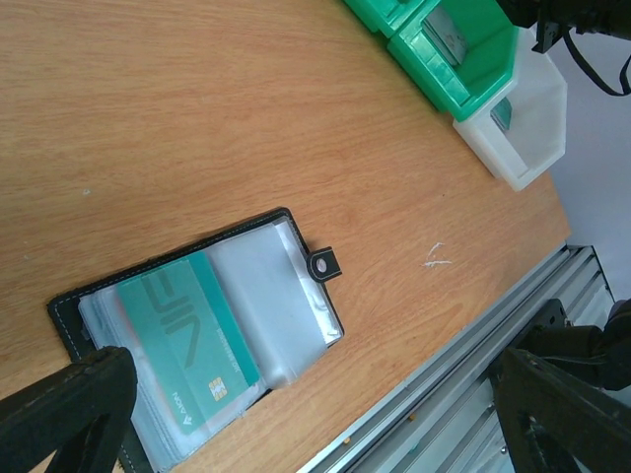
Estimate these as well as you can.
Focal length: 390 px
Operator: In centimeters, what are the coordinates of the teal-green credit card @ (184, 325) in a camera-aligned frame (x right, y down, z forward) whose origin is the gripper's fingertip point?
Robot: (-7.0, 1.6, 11.3)
